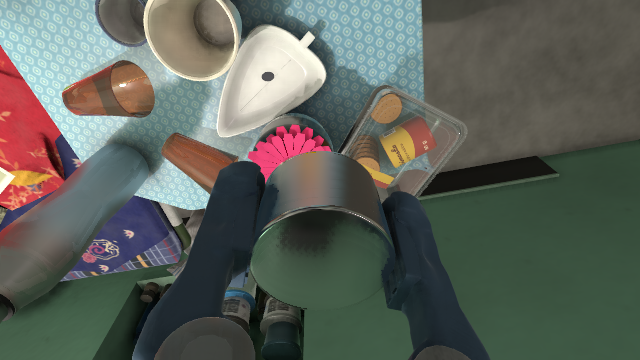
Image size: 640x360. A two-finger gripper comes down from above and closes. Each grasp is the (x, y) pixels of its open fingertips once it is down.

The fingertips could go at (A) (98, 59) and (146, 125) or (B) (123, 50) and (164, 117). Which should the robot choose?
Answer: A

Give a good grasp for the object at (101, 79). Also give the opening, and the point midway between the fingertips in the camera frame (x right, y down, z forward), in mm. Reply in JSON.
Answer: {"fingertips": [[84, 66], [117, 120]], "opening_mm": 68, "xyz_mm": [-263, -103, 386]}

